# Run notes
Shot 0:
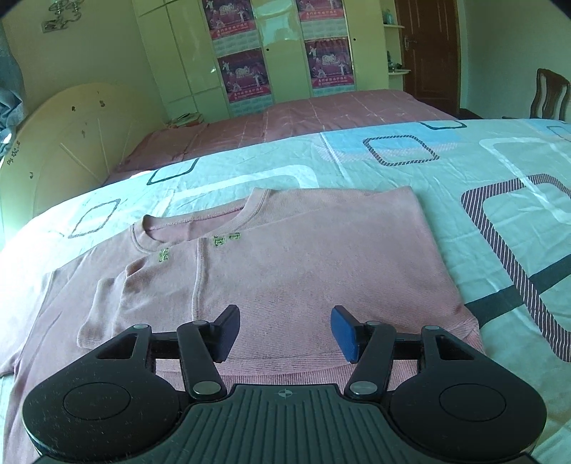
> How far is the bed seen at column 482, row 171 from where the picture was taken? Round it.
Approx. 31 centimeters
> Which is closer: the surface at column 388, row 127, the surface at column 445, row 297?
The surface at column 445, row 297
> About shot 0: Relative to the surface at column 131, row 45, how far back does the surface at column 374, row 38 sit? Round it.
Approx. 29 centimeters
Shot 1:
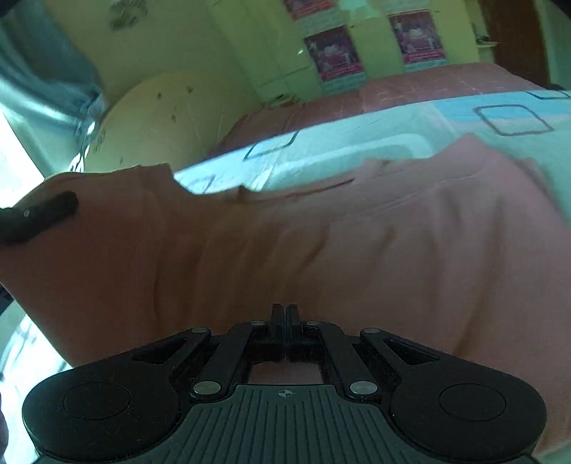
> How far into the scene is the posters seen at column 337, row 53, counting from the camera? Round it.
Approx. 178 centimeters
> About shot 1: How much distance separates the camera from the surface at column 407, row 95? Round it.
Approx. 102 centimeters
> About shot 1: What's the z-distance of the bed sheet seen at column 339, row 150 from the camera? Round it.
Approx. 35 centimeters
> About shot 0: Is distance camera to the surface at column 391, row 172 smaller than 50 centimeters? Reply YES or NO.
YES
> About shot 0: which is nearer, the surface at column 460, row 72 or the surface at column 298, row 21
The surface at column 298, row 21
